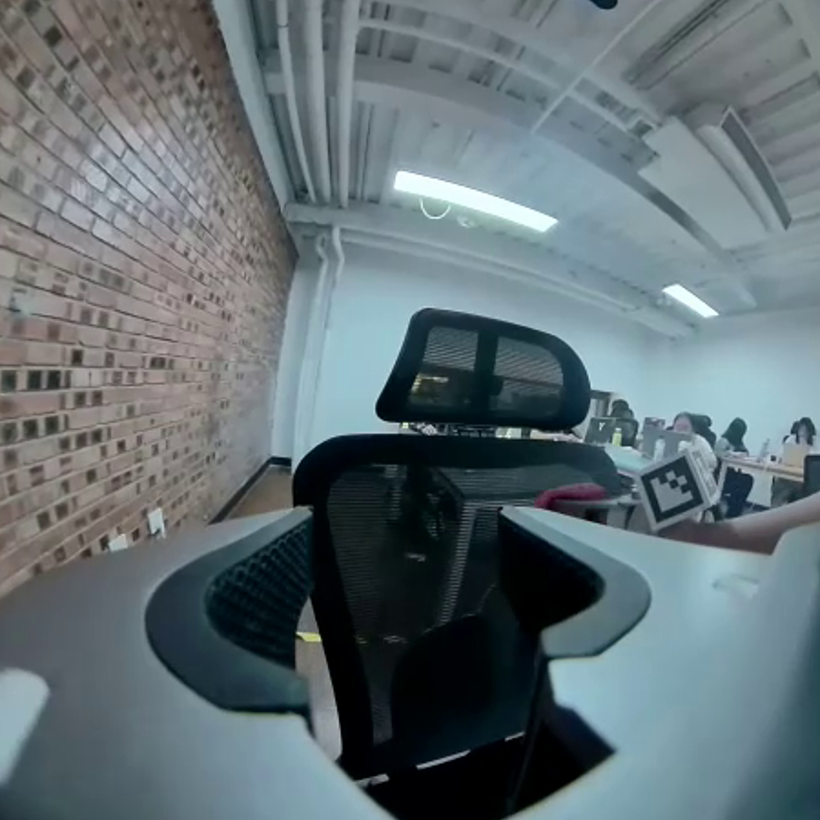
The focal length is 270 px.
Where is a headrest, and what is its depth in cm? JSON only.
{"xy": [461, 367], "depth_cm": 39.8}
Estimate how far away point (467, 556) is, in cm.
32.2
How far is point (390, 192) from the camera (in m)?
2.42
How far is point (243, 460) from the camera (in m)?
1.92
